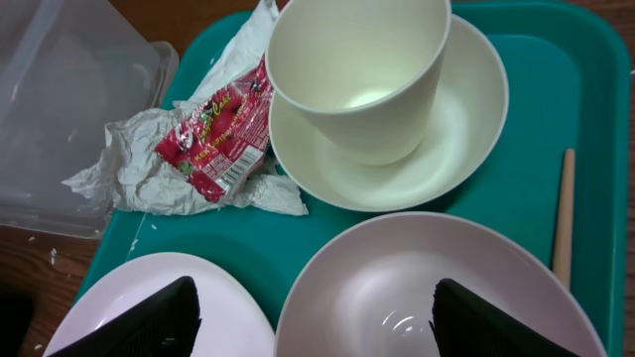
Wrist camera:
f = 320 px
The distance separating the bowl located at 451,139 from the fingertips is 0.134 meters.
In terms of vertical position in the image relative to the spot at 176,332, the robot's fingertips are further up.
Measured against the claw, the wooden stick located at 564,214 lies right.
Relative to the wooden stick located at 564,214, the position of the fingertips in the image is lower.
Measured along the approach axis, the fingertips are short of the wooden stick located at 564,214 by 0.063 meters.
